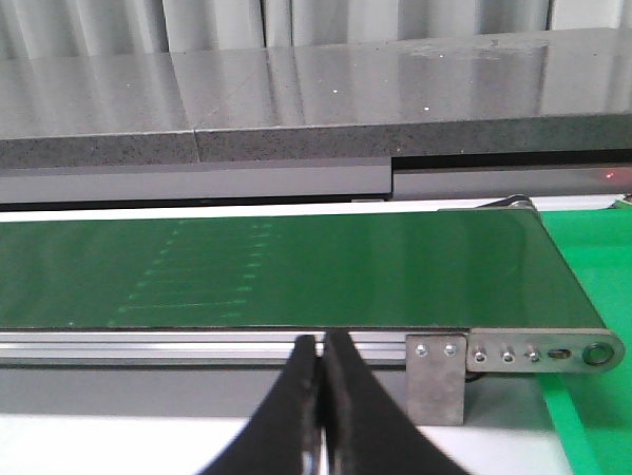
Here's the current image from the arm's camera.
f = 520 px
Q1. Next, the distance between pixel (483, 343) and pixel (558, 449). Give it in meters.
A1. 0.080

Q2. Next, the distance between pixel (63, 432) and pixel (513, 453). Give it in meters.
A2. 0.278

Q3. Next, the distance between pixel (452, 144) and pixel (64, 143). Give it in meters.
A3. 0.440

Q4. Where along the depth axis is pixel (558, 449), counting from the camera? Give it in meters.
A4. 0.304

Q5. Camera-to-pixel (161, 6) range? Give it in meters.
A5. 1.177

Q6. How far back from the lens is pixel (513, 453)? Give it in meters.
A6. 0.304

Q7. How far is pixel (483, 343) from where the picture was taken? Give it in meters.
A7. 0.290

Q8. Distance of pixel (63, 432) from camera < 0.2 meters? (Y/N)
A8. N

